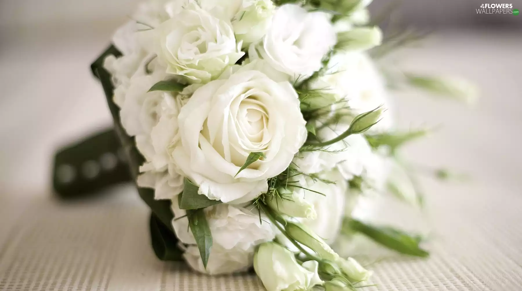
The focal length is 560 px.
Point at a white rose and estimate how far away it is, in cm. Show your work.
Position in the image: (239, 133)
Endpoints: (198, 192), (282, 80)
Size in pixels = √((282 − 198)² + (192 − 80)²) = 140 px
Real size ≈ 7.4 cm
Depth = focal length × real size / size in pixels = 560 × 7.4 / 140 = 29.6 cm
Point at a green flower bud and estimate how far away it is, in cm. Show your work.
Position in the image: (445, 86)
Endpoints: (405, 76), (477, 94)
Size in pixels = √((477 − 405)² + (94 − 76)²) = 74 px
Real size ≈ 5.6 cm
Depth = focal length × real size / size in pixels = 560 × 5.6 / 74 = 42.4 cm
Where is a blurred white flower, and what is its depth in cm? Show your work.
Position in the image: (296, 41)
Endpoints: (250, 57), (330, 22)
Size in pixels = √((330 − 250)² + (57 − 22)²) = 87 px
Real size ≈ 4.9 cm
Depth = focal length × real size / size in pixels = 560 × 4.9 / 87 = 31.5 cm
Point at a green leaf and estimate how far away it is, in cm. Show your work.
Position in the image: (389, 237)
Endpoints: (343, 221), (428, 253)
Size in pixels = √((428 − 343)² + (253 − 221)²) = 91 px
Real size ≈ 5.8 cm
Depth = focal length × real size / size in pixels = 560 × 5.8 / 91 = 35.7 cm
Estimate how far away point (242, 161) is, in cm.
29.6
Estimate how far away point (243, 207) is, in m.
0.315
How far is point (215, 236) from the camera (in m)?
0.312
